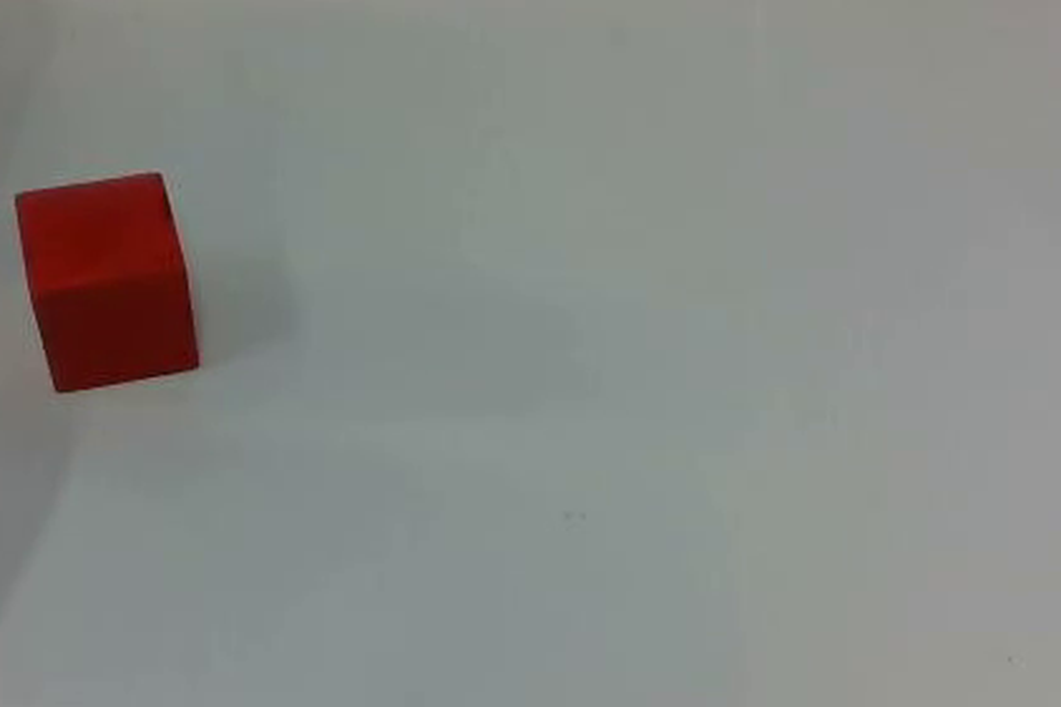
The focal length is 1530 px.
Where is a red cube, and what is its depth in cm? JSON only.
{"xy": [106, 278], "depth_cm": 48.6}
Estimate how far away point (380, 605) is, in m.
0.462
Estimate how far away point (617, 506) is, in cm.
48.8
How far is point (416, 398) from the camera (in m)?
0.517
